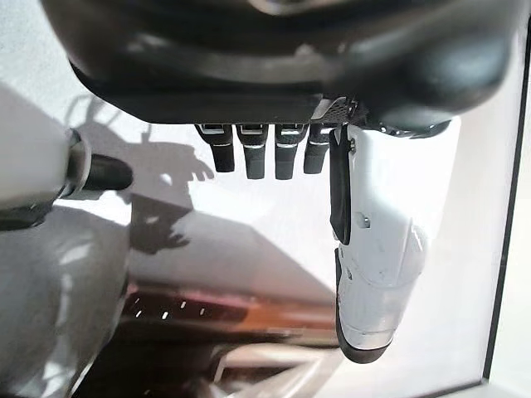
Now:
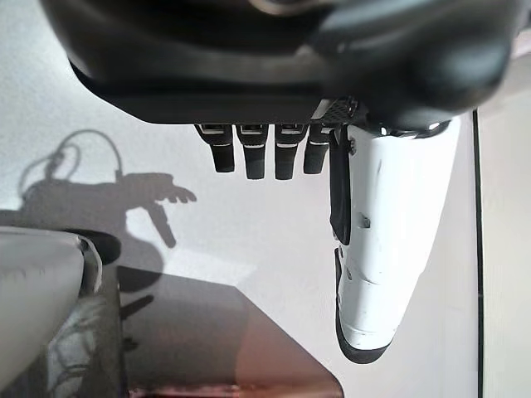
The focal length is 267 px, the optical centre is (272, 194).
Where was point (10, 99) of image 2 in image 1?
out of view
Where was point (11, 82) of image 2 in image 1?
out of view
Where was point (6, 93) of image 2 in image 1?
out of view
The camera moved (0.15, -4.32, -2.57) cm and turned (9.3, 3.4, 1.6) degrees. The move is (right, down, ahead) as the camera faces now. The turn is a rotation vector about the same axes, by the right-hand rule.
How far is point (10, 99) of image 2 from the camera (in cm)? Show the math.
Same point in image 1: out of view, so can't triangulate
Depth ≈ 46.9 cm
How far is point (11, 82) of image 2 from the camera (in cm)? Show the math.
Same point in image 1: out of view, so can't triangulate
Depth ≈ 47.1 cm
